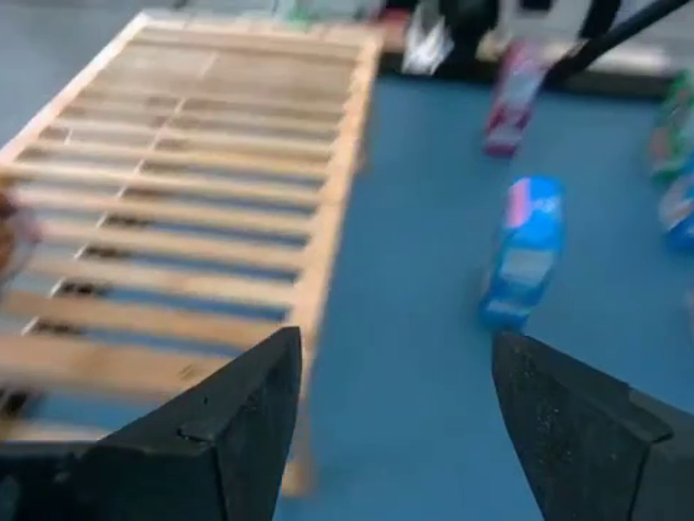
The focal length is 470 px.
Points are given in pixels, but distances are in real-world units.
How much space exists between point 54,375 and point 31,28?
3153mm

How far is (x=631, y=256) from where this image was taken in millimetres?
508

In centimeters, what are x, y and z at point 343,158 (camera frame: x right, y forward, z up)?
(-0.2, 34.0, 7.4)

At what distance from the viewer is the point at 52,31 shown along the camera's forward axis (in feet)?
8.467

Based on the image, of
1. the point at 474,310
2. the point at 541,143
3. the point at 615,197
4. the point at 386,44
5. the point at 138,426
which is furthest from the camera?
the point at 386,44

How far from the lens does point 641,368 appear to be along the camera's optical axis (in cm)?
42.4

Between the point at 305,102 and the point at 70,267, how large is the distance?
0.216m

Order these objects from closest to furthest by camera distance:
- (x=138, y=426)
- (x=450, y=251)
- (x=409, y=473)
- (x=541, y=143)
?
(x=138, y=426), (x=409, y=473), (x=450, y=251), (x=541, y=143)

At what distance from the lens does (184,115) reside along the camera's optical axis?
0.370 meters

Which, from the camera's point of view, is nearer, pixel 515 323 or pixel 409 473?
pixel 409 473

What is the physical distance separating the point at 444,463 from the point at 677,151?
1.559 feet

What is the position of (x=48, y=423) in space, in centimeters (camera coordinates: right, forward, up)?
(-24.5, 38.4, -13.4)

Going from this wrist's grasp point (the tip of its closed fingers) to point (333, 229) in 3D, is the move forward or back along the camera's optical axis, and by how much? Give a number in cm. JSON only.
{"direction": "forward", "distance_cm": 18.5}

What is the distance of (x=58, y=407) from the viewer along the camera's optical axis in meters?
0.393

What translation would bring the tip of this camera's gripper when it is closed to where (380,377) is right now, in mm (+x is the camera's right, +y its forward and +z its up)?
(18, 307, -84)

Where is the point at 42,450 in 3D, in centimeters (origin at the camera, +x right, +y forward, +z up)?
(-2.3, 3.6, -1.4)

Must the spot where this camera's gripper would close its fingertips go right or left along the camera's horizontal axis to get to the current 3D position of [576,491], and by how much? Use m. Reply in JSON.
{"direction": "right", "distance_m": 0.024}

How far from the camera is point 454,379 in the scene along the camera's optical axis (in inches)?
16.32

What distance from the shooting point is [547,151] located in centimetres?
62.5

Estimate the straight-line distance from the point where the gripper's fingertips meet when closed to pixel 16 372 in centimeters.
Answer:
22.0

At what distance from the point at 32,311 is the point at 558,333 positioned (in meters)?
0.423

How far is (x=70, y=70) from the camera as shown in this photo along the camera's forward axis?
2.315 metres

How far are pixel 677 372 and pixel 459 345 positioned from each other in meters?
0.201

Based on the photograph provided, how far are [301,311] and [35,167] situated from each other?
0.737 feet

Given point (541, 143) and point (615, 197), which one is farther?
point (541, 143)

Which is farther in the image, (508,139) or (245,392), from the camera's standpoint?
(508,139)

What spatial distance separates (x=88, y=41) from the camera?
8.258 feet
